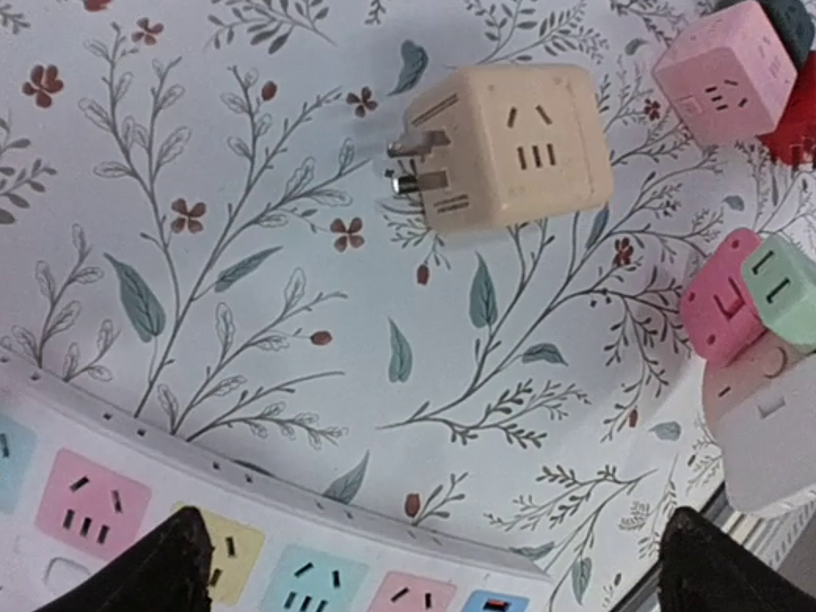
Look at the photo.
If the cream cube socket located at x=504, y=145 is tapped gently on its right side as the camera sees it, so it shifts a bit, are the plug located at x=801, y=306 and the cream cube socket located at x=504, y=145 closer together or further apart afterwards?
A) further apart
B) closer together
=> A
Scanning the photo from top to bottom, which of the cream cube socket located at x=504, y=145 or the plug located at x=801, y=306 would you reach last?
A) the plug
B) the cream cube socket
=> A
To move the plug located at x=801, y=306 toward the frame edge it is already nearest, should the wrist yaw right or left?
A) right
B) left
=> B
